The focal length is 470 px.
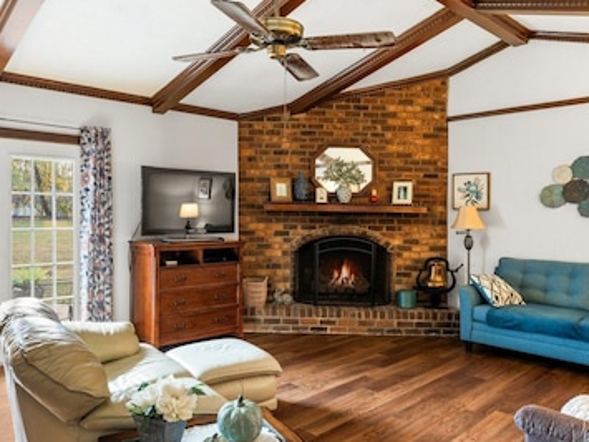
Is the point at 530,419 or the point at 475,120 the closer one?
the point at 530,419

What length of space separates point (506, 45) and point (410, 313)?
2.99 metres

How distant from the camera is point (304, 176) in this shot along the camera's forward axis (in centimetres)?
552

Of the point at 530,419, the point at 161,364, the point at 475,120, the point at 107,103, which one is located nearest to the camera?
the point at 530,419

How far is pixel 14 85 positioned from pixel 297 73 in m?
2.68

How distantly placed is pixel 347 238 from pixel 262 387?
116 inches

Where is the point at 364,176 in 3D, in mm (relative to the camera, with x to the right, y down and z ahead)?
(800, -514, 5570)

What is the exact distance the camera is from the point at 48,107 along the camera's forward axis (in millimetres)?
4174

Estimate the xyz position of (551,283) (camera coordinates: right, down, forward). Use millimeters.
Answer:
(2467, 599, 4689)

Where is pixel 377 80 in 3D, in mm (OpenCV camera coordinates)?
(922, -1581, 5378)

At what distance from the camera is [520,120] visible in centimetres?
513

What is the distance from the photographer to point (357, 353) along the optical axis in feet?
15.0

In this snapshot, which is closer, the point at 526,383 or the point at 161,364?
the point at 161,364

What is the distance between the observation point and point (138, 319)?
466 centimetres

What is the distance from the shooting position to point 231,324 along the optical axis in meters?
4.85

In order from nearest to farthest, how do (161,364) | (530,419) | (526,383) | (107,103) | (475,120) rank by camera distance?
(530,419)
(161,364)
(526,383)
(107,103)
(475,120)

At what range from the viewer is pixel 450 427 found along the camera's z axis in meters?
3.04

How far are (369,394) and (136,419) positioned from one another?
2.31 meters

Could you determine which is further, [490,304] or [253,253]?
[253,253]

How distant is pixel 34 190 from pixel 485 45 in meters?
4.63

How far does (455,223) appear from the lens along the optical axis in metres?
5.10

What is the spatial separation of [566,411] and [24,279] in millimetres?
4109

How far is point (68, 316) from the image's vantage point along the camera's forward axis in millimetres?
4425
